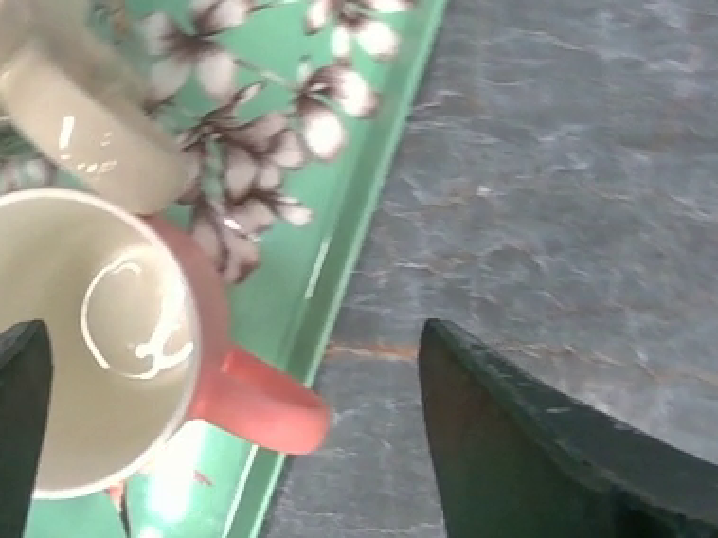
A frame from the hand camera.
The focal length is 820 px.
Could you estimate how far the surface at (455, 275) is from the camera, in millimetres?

Depth: 310 millimetres.

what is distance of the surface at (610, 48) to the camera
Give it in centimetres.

That's 30.8 centimetres.

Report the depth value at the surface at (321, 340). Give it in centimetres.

Roughly 29.1 centimetres.

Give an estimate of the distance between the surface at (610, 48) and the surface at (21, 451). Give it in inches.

I get 10.2 inches.

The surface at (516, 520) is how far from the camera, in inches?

Roughly 4.0 inches.

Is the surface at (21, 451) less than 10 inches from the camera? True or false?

true

